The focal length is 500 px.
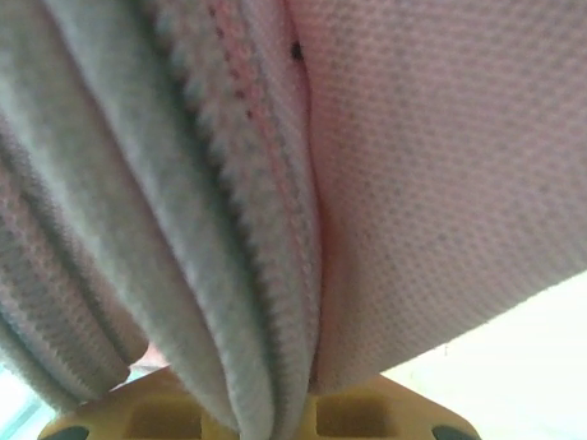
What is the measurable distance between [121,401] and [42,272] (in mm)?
23

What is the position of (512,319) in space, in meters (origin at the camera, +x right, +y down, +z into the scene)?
(0.086, 0.039, 0.207)

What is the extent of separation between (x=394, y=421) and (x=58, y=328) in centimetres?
4.4

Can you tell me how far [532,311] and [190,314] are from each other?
0.17 m

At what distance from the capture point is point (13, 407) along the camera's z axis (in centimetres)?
61.7

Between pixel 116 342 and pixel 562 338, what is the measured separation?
0.18m

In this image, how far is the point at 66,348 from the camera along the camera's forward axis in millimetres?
61

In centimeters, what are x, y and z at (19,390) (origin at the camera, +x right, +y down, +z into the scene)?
(-34.7, 21.7, 62.5)

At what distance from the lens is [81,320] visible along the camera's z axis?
0.06m

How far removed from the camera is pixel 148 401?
71 mm

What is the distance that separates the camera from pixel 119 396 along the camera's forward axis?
0.07 meters

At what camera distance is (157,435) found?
0.07m

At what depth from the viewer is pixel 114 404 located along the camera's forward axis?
0.07 meters

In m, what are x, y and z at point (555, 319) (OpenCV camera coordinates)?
(0.096, 0.036, 0.194)

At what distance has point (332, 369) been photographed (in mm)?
67

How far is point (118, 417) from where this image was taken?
6.6cm
